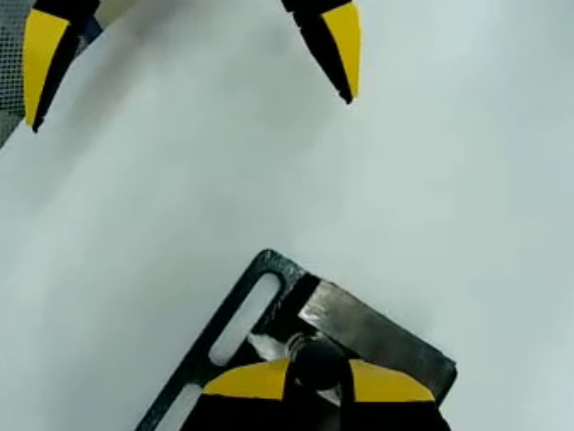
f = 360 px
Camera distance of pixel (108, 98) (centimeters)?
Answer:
20.4 centimeters
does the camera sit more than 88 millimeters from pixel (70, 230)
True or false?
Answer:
true
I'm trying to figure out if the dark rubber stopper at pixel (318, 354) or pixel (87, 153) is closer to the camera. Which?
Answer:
the dark rubber stopper at pixel (318, 354)
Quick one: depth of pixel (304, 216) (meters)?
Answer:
0.203 meters
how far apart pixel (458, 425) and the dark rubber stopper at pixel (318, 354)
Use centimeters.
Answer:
14.3 centimeters
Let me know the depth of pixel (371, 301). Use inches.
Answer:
7.7 inches
